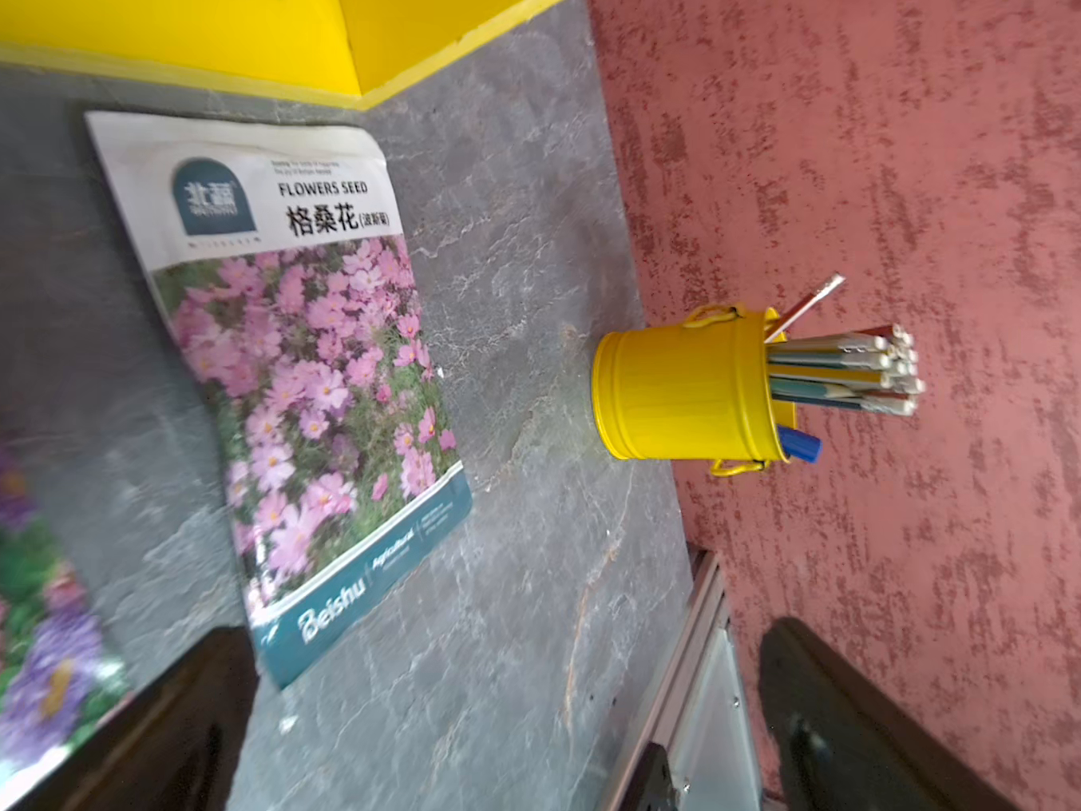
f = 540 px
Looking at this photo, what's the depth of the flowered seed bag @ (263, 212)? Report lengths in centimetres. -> 18.7 cm
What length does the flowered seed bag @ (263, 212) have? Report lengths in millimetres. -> 172 mm
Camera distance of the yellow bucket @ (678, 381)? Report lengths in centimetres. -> 34.9 cm
